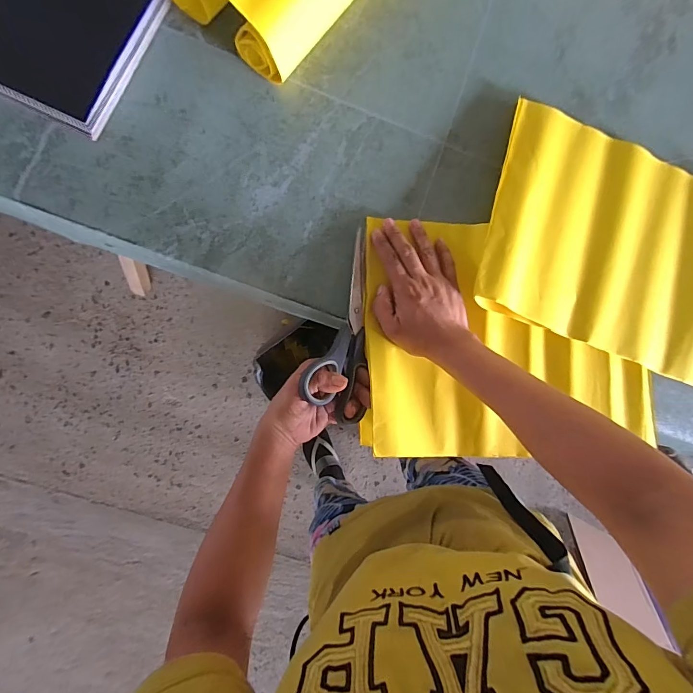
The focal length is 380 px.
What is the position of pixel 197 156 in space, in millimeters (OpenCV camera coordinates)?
(-159, -203, 406)

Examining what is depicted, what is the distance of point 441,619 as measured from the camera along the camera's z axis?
0.847ft

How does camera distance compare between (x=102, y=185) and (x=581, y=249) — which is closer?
(x=102, y=185)

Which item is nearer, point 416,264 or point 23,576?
point 416,264

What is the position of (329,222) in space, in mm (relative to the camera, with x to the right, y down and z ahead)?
(-18, -135, 415)

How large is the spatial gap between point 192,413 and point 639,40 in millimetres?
1289

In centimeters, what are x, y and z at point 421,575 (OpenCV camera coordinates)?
(6.0, 18.3, 30.4)

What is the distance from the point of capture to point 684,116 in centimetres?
47.7

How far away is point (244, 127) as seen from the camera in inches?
16.16

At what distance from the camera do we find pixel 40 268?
120.2cm

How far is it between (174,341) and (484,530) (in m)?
1.107

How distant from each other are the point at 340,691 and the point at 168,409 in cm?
113.8

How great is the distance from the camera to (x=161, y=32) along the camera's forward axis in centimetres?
40.9

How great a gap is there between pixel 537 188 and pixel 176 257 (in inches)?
15.71

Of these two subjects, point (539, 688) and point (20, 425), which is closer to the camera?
point (539, 688)

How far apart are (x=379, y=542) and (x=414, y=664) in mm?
206

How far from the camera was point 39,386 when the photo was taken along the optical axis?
3.875 feet

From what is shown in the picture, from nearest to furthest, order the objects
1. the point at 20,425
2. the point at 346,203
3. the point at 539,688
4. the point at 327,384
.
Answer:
the point at 539,688
the point at 327,384
the point at 346,203
the point at 20,425

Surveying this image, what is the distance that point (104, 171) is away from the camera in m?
0.391

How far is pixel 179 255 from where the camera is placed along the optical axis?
15.50 inches

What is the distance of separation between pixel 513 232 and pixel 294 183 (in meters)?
0.241

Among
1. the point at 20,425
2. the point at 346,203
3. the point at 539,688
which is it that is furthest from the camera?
the point at 20,425

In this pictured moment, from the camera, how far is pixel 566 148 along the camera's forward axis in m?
0.447
